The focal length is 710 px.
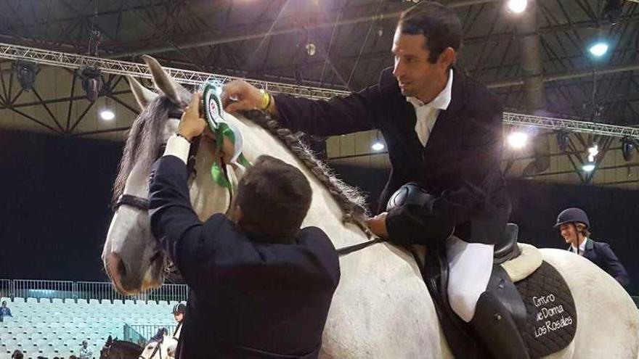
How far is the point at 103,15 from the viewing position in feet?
43.1

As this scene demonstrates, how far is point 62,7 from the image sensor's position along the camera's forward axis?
1264 cm

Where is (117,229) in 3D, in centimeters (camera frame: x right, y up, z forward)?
(-52, -13, 182)

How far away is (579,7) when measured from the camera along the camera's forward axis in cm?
1330

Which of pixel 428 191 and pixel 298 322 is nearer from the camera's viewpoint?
pixel 298 322

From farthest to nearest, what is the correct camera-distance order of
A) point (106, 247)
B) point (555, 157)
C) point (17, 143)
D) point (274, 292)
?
point (555, 157)
point (17, 143)
point (106, 247)
point (274, 292)

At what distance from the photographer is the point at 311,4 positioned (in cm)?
1154

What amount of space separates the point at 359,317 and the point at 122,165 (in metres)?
0.80

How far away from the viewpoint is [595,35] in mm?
14062

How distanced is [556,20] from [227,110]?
12347 millimetres

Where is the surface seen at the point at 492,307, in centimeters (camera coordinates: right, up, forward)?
(50, -37, 204)

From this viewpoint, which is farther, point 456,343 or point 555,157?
point 555,157

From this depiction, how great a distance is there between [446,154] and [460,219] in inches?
7.9

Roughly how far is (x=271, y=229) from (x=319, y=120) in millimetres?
821

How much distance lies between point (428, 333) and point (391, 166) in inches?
23.7

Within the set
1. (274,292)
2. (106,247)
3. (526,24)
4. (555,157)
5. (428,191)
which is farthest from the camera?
(555,157)

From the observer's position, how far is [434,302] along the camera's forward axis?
6.79 ft

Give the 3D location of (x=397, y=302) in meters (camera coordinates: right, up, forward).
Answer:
(0.22, -0.34, 1.96)

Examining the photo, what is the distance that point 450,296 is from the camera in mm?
2033

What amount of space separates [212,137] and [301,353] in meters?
0.69

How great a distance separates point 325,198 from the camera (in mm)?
2131

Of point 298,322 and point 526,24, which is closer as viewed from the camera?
point 298,322

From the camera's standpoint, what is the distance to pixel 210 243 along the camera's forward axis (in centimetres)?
149
